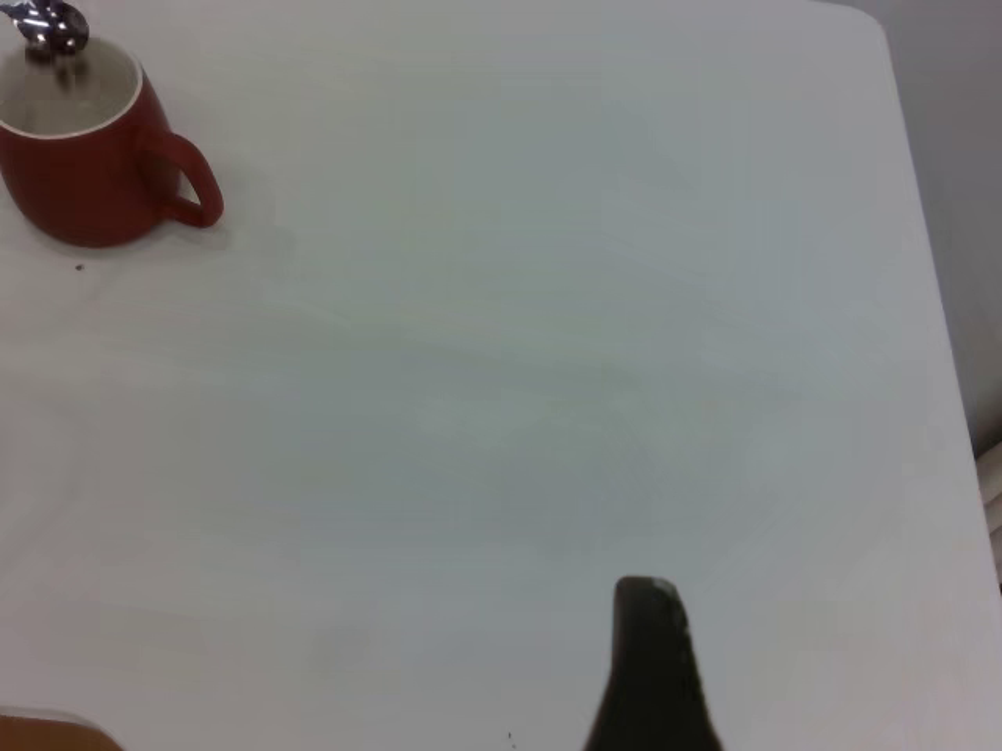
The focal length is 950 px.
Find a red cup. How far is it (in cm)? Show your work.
Position in the image: (79, 180)
Endpoints: (86, 50), (122, 241)
Size in pixels = √((122 - 86)² + (241 - 50)²) = 194 px
Physical size ≈ 10.0 cm
Distance = focal length × physical size / size in pixels = 950 × 10.0 / 194 = 49.0 cm
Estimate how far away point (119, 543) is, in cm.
45.9
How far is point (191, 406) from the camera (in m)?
0.50
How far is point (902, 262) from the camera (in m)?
0.58
